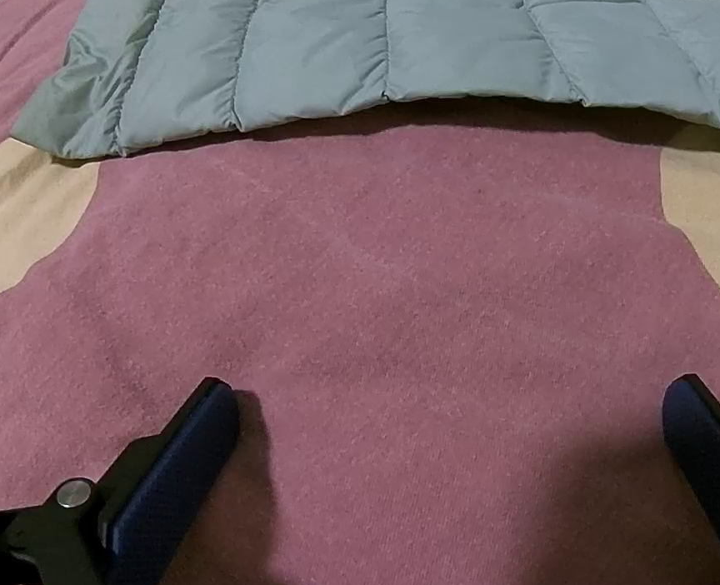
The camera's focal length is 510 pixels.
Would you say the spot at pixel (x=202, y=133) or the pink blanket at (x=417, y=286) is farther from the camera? The spot at pixel (x=202, y=133).
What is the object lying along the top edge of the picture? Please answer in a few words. A padded, quilted grey-blue textile item
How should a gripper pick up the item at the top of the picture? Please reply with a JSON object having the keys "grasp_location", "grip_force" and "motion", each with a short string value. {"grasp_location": "the near edge, pinching a fold", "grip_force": "gentle but firm", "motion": "lift slowly to avoid snagging"}
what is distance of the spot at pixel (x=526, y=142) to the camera ~14.2cm.
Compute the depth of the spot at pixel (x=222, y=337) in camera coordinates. ~12.8cm.
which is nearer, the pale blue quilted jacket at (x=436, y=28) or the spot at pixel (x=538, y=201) The spot at pixel (x=538, y=201).
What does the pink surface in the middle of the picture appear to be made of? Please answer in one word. Fabric
